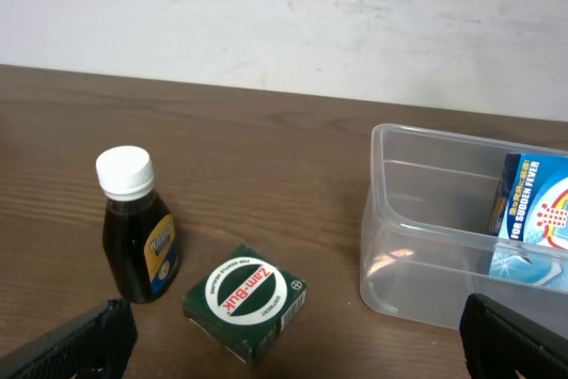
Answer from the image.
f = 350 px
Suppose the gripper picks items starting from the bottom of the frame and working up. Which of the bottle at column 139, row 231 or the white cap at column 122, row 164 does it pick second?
the white cap
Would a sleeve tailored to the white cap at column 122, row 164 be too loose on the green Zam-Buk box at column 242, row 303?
no
